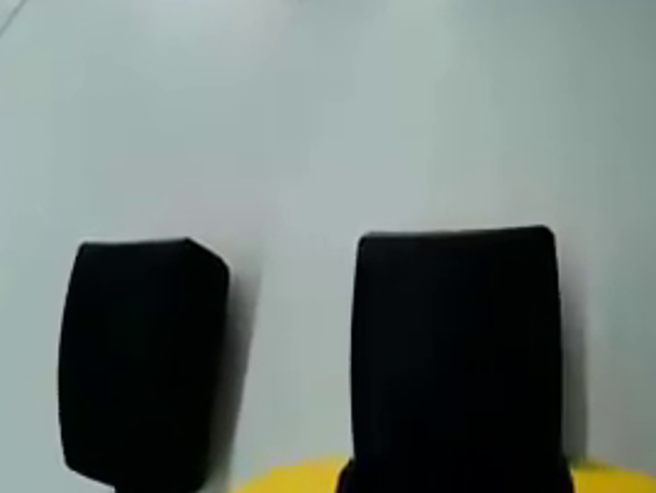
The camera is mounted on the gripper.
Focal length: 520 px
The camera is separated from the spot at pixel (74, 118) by 254 mm.
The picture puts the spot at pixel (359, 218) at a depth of 173 mm.
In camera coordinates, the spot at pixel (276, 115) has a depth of 205 mm.
